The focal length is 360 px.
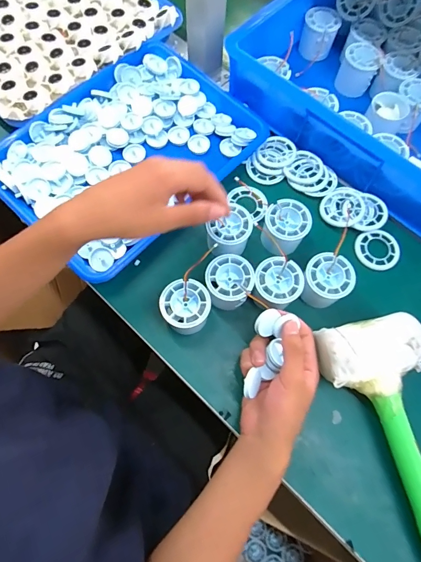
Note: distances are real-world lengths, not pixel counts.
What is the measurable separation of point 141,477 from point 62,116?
0.493 metres

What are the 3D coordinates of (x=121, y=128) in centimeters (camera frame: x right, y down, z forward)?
(-12.6, -21.7, 50.7)

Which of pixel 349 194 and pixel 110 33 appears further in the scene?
pixel 110 33

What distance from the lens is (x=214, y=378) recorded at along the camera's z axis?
41.6 centimetres

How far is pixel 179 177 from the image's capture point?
321mm

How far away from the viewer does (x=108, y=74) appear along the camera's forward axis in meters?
0.533

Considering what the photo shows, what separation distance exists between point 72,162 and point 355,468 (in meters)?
0.514

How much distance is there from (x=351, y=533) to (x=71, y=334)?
1.559 ft

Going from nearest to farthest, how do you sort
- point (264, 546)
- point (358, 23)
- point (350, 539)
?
point (350, 539), point (358, 23), point (264, 546)

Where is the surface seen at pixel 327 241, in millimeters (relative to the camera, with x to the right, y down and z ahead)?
(153, -51, 466)

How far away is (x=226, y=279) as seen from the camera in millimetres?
413

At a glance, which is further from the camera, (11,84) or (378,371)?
(11,84)

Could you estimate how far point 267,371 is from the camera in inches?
15.04

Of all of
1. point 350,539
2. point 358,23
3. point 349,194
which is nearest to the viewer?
point 350,539

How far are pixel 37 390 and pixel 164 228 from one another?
0.256 meters

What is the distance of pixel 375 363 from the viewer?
37.3 cm

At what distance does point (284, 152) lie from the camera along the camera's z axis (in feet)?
1.671

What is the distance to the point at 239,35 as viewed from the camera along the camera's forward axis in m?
0.478

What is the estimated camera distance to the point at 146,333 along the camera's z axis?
0.440 metres

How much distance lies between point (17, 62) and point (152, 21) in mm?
216

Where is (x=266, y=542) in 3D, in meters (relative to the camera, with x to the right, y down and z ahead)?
(0.146, 0.677, 0.920)

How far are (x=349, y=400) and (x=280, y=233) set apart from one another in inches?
8.29

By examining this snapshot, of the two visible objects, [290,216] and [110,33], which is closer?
[290,216]
